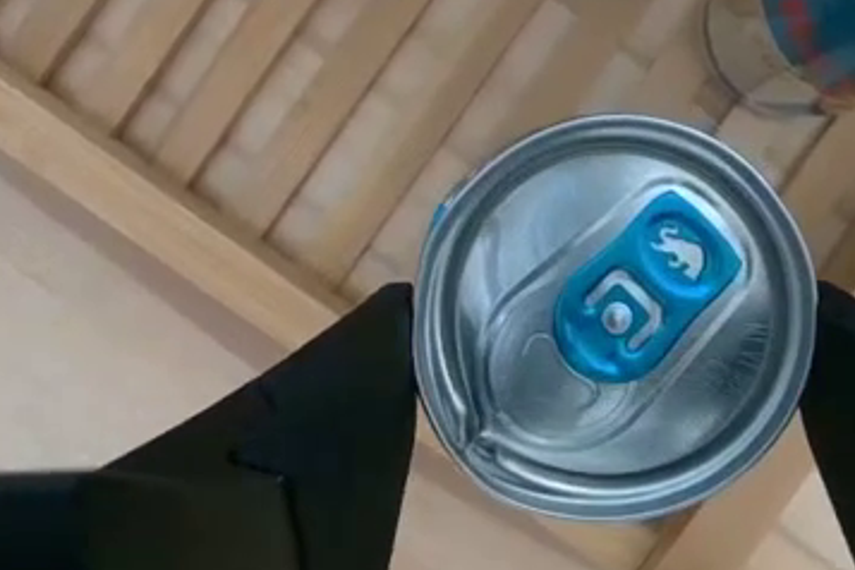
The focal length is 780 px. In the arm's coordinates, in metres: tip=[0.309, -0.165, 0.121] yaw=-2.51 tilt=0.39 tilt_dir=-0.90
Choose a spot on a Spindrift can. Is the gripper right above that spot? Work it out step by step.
Spindrift can: pixel (614, 286)
Going straight down, the gripper lands at: (616, 313)
Gap right in the picture ≈ -0.002 m
Gap up in the picture ≈ 0.005 m
Picture right, in the arm's axes = (cos(yaw), sin(yaw)) = (cos(-2.51), sin(-2.51)) = (-0.807, -0.590)
Picture up, in the arm's axes = (-sin(yaw), cos(yaw)) = (0.590, -0.807)
Move = gap right · picture right + gap up · picture up = -0.002 · (-0.807, -0.590) + 0.005 · (0.590, -0.807) = (0.005, -0.003) m
Goal = tip + move = (0.309, -0.165) + (0.005, -0.003) = (0.314, -0.168) m
Distance to move = √(0.005² + (-0.003)²) = 0.006 m
Lined up (within 0.02 m)? 0.006 < 0.02, so yes
